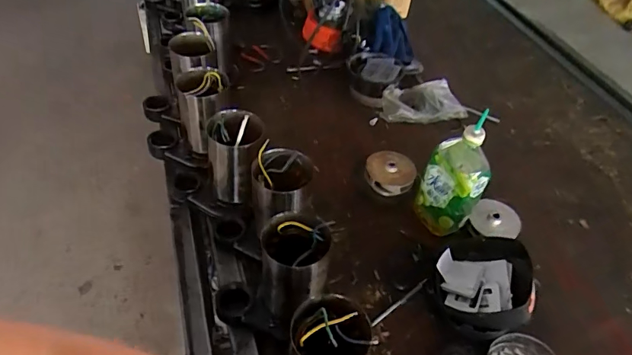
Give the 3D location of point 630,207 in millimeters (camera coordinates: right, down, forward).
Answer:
(629, 60, 911)

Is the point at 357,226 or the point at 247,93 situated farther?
the point at 247,93

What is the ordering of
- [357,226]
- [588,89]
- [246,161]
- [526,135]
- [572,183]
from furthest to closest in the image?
[588,89] > [526,135] > [572,183] > [357,226] > [246,161]

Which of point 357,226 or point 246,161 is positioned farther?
point 357,226

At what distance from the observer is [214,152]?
0.75 m

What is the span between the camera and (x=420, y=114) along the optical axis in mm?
1027

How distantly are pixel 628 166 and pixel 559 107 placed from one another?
0.694 ft

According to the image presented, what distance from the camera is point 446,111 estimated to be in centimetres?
105.9

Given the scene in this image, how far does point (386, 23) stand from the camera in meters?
1.14

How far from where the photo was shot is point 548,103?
1123 mm

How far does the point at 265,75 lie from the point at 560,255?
762 millimetres

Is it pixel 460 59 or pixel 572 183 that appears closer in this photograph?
pixel 572 183

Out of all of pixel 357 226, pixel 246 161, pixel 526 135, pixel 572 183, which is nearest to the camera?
pixel 246 161

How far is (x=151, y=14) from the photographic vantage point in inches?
48.70

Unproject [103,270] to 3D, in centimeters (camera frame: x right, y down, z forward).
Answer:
(-73.1, 32.0, 156.3)

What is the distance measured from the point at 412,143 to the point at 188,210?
1.794 feet

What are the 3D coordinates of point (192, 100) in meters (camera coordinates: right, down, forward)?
(-0.211, -0.131, 0.777)

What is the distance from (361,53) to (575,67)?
2.020ft

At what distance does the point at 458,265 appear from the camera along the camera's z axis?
0.75 meters

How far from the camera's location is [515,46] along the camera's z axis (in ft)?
4.37

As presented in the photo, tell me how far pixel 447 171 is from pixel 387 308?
0.796ft

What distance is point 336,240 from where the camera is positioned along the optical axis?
81.1 cm

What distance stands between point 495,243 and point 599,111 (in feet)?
2.12
